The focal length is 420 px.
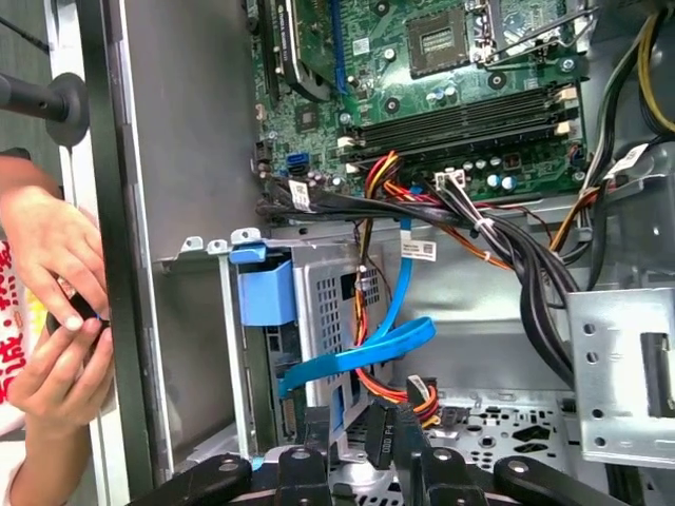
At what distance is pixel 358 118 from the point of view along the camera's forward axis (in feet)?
1.071

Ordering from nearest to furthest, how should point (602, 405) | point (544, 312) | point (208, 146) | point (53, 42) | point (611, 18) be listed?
point (602, 405)
point (544, 312)
point (611, 18)
point (208, 146)
point (53, 42)

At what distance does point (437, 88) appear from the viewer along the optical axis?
301mm

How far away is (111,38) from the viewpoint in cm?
21.8

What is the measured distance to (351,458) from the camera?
23.2 centimetres

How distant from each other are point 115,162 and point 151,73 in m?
0.073

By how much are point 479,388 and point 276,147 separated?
0.832ft

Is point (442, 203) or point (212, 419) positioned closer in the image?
point (442, 203)

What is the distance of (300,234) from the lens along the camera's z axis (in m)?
0.360

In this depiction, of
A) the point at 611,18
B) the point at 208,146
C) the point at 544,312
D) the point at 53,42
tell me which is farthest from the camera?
the point at 53,42

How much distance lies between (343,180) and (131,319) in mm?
186

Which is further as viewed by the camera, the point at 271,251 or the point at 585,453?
the point at 271,251

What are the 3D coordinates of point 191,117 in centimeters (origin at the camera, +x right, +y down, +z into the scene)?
(-10.0, -9.7, 28.9)

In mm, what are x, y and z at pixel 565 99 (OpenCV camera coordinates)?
(143, -98, 257)

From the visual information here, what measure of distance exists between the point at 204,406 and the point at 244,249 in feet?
0.410

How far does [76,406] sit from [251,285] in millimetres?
344

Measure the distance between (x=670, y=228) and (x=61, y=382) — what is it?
19.07 inches

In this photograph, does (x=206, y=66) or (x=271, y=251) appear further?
(x=206, y=66)

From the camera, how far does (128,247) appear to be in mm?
216

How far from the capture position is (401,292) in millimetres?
277

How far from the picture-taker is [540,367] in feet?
0.979

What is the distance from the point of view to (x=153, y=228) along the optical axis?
0.244 m

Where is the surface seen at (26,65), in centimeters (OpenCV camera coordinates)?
(-116.4, -72.3, 156.2)
